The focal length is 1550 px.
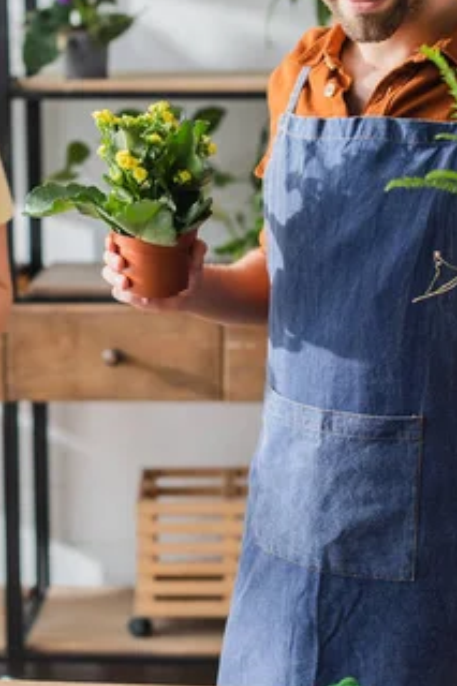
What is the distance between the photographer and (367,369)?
6.05ft

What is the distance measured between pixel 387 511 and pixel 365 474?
5cm

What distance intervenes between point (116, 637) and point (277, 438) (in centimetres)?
175

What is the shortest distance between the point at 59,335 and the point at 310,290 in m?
1.45

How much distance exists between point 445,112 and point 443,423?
367 millimetres

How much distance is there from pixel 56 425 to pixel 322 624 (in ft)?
6.84

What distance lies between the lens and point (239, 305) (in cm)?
208

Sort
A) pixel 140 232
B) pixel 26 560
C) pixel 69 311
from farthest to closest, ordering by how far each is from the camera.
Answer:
1. pixel 26 560
2. pixel 69 311
3. pixel 140 232

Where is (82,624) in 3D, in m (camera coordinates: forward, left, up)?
(3.63, 0.34, -0.66)

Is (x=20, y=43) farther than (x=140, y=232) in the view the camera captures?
Yes

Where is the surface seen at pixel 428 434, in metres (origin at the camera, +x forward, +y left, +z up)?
(1.82, -0.23, -0.11)

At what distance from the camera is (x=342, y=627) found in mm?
1854

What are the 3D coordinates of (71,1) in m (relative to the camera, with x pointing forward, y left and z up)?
(3.36, 0.34, 0.75)

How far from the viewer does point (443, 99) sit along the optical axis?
185 cm

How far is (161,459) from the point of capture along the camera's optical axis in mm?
3879

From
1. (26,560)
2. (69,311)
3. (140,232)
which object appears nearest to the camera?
(140,232)

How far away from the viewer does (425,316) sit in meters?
1.82

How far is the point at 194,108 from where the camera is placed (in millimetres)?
3707

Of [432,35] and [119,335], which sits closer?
[432,35]

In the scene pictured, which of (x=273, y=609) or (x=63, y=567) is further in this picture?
(x=63, y=567)

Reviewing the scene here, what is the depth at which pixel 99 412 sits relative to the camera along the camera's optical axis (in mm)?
3859

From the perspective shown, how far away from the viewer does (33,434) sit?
3.78 m

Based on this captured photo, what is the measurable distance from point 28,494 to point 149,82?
1.16 meters
